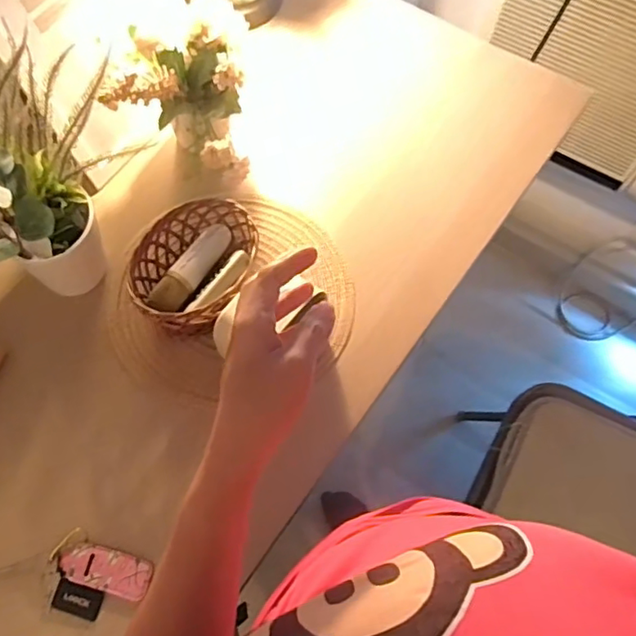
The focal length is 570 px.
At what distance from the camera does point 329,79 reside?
2.725 ft

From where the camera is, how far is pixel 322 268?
0.690 metres

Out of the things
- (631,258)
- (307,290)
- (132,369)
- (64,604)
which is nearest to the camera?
(307,290)

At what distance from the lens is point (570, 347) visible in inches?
55.42

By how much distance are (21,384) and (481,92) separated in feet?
2.216

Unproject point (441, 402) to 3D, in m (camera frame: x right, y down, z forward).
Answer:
(0.272, 0.199, 1.300)

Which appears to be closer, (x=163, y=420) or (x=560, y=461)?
(x=163, y=420)

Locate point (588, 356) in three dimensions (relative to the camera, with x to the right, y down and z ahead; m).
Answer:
(0.627, 0.101, 1.408)

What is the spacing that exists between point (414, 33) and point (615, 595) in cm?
77.4

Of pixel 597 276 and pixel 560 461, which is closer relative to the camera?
pixel 560 461

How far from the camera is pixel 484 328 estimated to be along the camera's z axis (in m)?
1.379

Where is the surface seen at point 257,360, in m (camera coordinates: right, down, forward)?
(-0.036, 0.027, 0.328)

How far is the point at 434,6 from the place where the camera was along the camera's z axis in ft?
3.900

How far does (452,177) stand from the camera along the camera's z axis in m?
0.773

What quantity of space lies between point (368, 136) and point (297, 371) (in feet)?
1.826

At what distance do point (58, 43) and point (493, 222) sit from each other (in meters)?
0.539

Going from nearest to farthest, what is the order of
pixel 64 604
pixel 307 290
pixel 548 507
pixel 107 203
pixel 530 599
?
pixel 530 599 → pixel 307 290 → pixel 64 604 → pixel 107 203 → pixel 548 507

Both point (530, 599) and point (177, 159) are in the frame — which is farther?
point (177, 159)

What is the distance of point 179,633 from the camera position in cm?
31.5

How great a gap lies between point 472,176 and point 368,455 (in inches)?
27.52

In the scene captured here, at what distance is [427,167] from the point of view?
0.784m

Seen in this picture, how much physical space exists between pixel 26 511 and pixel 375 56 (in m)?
0.723

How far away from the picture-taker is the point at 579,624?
21.9 centimetres
